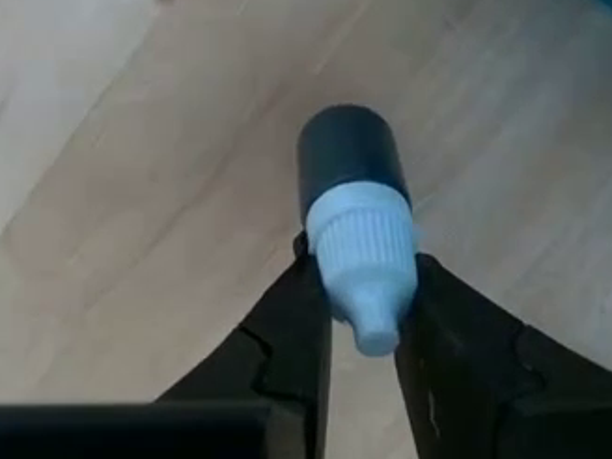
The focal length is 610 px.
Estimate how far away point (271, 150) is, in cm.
11.8
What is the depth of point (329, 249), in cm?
9.2
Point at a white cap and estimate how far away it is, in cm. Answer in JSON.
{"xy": [361, 234], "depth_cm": 9.1}
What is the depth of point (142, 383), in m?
0.126
